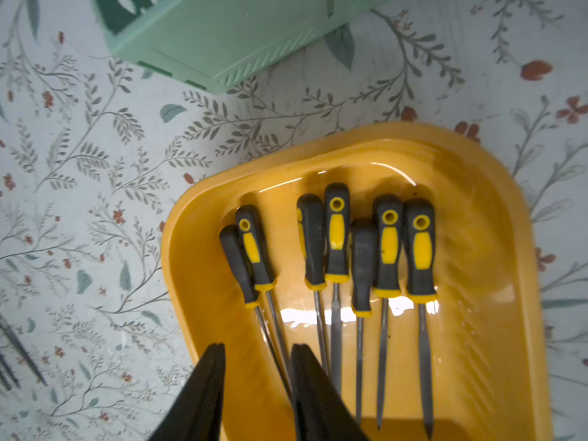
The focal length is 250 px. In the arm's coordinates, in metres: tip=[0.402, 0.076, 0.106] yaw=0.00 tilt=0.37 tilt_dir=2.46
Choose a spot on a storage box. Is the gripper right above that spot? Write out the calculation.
Storage box: at (490, 214)
Where the gripper would land: (299, 258)
Offset right in the image ≈ 0.084 m
Offset up in the image ≈ 0.049 m
Image right, in the arm's axes = (cos(yaw), sin(yaw)) = (cos(0.00), sin(0.00)) = (1.000, 0.000)
Image up, in the arm's axes = (-sin(yaw), cos(yaw)) = (0.000, 1.000)
Move = offset right · image right + offset up · image up = 0.084 · (1.000, 0.000) + 0.049 · (0.000, 1.000) = (0.084, 0.049) m
New position = tip + move = (0.402, 0.076) + (0.084, 0.049) = (0.486, 0.125) m
Length of the move = √(0.084² + 0.049²) = 0.097 m
Lined up (within 0.02 m)? 0.097 ≥ 0.02, so no
